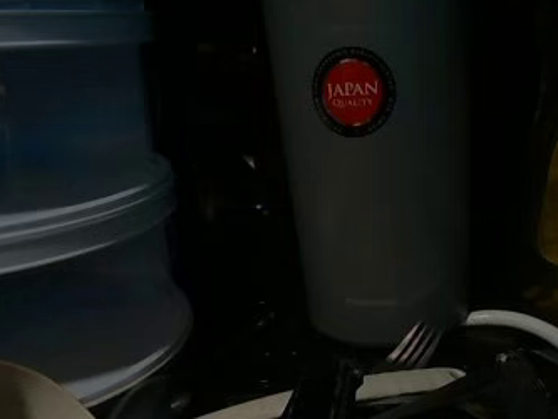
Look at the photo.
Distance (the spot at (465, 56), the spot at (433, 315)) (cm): 15.6
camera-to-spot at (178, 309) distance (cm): 46.3
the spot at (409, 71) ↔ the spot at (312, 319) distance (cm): 17.5
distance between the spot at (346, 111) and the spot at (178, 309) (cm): 17.9
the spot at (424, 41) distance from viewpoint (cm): 36.9
